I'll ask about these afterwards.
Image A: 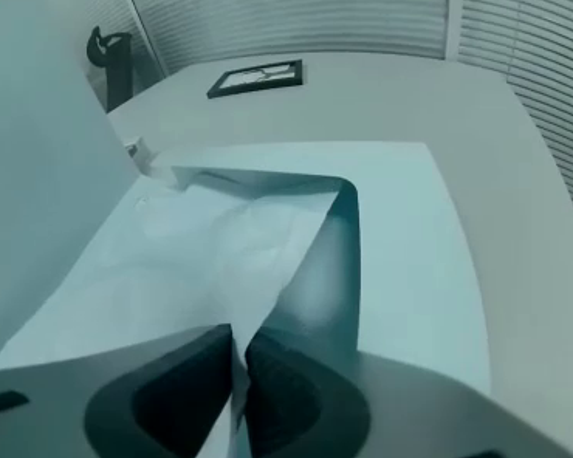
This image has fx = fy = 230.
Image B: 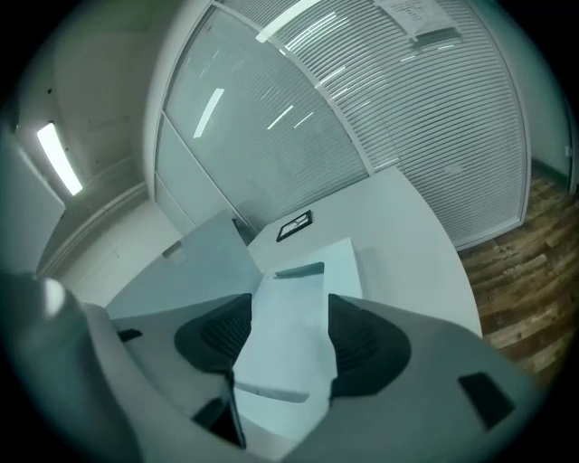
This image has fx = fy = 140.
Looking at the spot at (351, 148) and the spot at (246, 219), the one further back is the spot at (246, 219).
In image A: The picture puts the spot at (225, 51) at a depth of 67.5 centimetres.
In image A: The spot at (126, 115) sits 49.3 centimetres from the camera.
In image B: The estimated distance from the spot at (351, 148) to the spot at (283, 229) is 55.5 centimetres.
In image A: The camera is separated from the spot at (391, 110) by 32.3 centimetres.
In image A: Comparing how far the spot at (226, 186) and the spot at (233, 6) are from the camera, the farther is the spot at (233, 6).
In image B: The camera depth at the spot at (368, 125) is 49.2 centimetres.
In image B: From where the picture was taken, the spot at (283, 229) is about 75.0 centimetres away.
